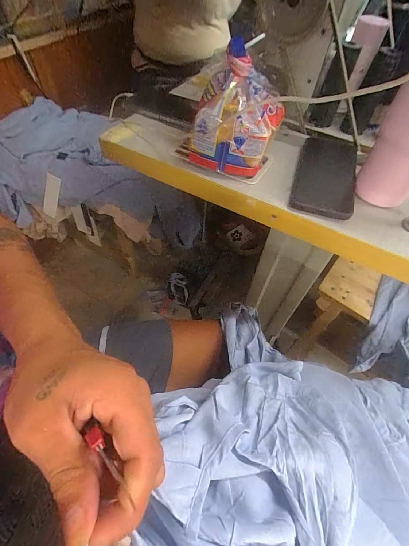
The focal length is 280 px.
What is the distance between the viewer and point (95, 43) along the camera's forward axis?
2.576 feet

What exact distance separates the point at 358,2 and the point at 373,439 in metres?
0.648

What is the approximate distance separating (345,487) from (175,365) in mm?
276

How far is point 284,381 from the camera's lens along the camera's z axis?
0.381 m

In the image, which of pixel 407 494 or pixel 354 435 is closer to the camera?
pixel 407 494

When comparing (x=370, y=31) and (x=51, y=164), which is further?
(x=51, y=164)

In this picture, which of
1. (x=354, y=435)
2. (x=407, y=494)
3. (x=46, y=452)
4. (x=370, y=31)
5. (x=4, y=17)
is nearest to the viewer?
(x=46, y=452)

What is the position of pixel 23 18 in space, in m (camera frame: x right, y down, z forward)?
(-0.477, -0.669, 0.733)

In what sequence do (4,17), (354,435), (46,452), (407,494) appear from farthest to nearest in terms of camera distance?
1. (4,17)
2. (354,435)
3. (407,494)
4. (46,452)

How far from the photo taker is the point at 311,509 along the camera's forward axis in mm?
249

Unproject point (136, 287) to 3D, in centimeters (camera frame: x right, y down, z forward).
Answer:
(-29.7, 6.1, 121.2)

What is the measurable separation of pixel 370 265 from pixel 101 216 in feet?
2.216

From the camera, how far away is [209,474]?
0.242 meters

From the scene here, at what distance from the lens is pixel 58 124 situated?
2.715 ft

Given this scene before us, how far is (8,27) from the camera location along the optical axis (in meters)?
0.708

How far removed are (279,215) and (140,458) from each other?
0.315 meters

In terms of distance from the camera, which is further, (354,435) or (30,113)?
(30,113)

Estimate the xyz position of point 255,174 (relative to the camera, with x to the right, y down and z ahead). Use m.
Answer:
(0.073, -0.140, 0.396)

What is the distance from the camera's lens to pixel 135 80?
862 mm

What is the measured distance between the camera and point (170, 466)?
0.236m

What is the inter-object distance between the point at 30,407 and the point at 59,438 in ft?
0.083

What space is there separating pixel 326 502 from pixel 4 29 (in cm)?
111.5

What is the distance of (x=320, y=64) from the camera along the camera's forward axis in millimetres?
459
